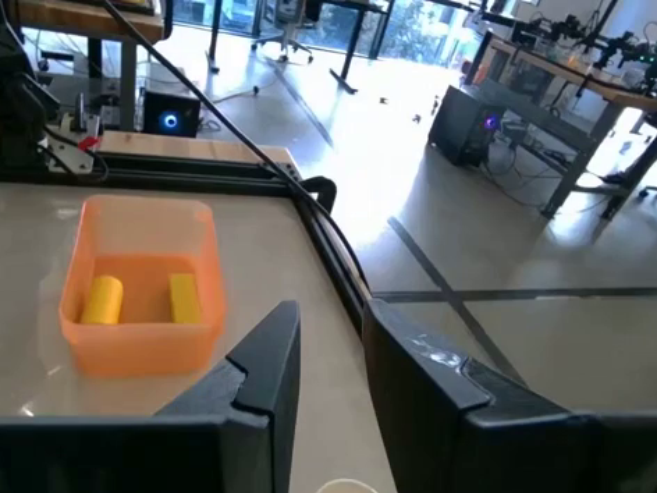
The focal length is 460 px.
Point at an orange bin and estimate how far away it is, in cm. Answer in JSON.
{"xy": [148, 237], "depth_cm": 48.4}
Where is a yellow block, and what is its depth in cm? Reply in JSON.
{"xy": [184, 294], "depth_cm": 43.4}
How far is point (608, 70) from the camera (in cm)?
312.7
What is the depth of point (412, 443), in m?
0.08
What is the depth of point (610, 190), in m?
3.05
